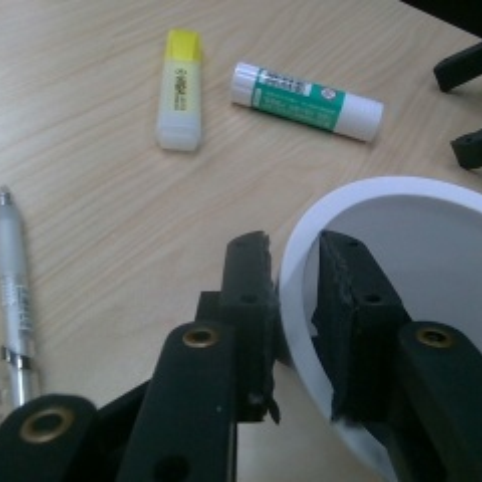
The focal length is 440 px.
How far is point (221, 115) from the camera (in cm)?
28.2
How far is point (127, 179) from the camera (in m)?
0.234
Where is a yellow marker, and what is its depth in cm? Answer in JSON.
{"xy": [177, 121], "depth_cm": 24.9}
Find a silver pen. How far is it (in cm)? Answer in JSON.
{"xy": [15, 374], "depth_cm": 15.5}
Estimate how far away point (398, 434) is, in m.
0.072
